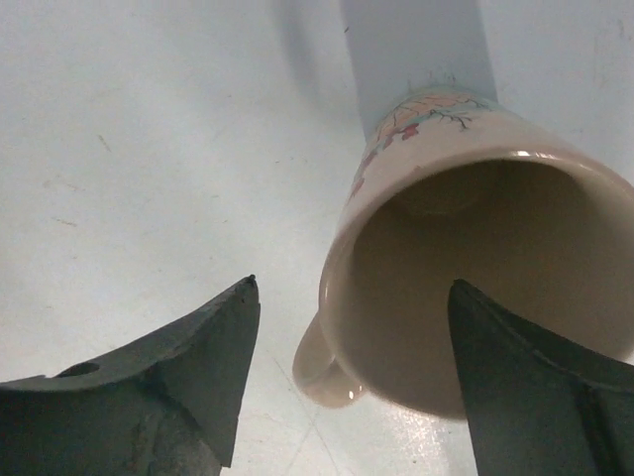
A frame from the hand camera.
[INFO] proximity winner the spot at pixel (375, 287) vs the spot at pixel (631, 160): The spot at pixel (375, 287).
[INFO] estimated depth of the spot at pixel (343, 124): 0.232m.
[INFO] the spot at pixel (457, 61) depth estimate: 0.208m.
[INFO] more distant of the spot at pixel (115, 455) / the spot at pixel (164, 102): The spot at pixel (164, 102).
